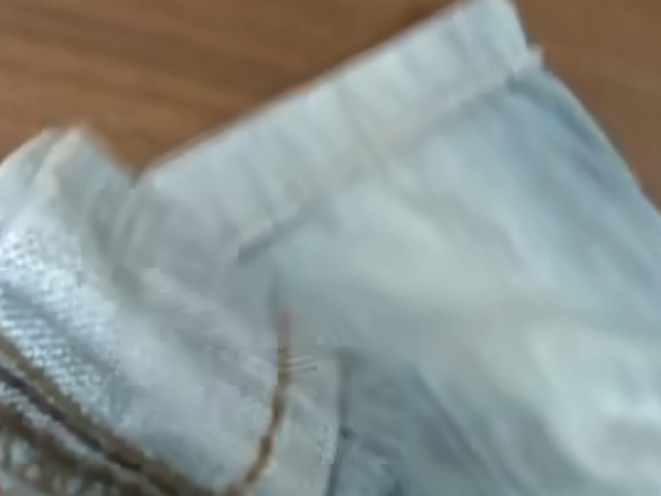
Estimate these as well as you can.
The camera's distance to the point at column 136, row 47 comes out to 0.257 m.
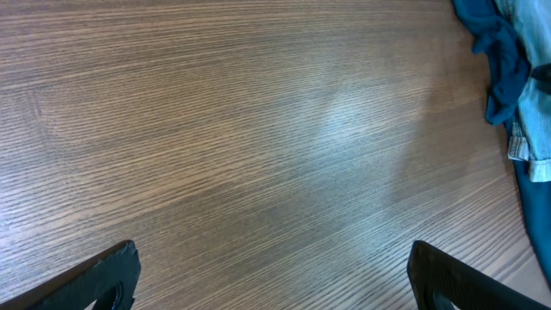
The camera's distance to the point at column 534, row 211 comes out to 0.425 m.
